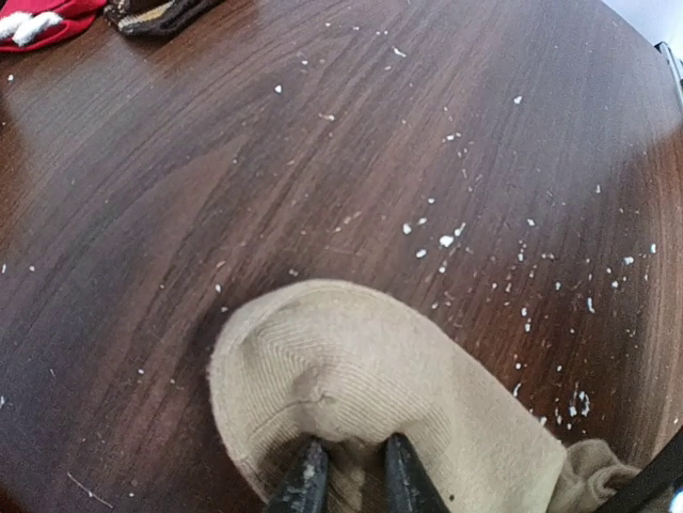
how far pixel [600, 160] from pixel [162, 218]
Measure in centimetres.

21.8

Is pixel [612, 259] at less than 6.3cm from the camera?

no

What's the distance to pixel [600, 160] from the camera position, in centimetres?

16.6

